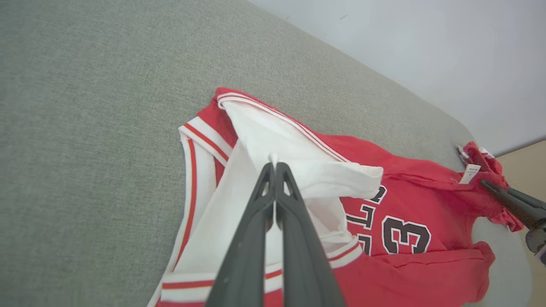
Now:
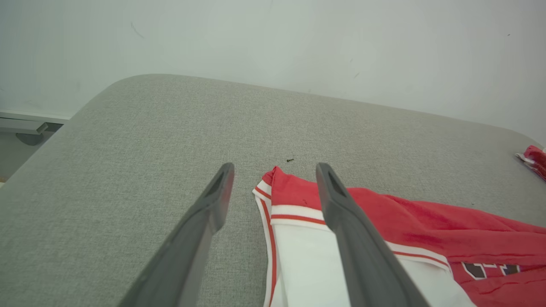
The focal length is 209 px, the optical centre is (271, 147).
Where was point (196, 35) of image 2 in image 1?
out of view
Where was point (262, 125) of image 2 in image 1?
[214, 43]
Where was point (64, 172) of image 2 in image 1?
out of view
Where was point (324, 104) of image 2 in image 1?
[299, 40]
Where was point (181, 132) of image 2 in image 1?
[89, 22]
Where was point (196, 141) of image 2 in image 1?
[110, 41]
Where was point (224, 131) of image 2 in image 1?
[157, 36]
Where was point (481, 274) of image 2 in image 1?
[394, 253]
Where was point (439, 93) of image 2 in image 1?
[413, 66]
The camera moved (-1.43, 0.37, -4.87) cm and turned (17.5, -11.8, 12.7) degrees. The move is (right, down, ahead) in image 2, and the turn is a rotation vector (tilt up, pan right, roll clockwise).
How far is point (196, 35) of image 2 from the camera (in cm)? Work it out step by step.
Same point in image 1: out of view, so can't triangulate
Depth by eye ≈ 49.4 cm
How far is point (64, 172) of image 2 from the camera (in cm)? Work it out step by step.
Same point in image 1: out of view, so can't triangulate
Depth by eye ≈ 21.2 cm
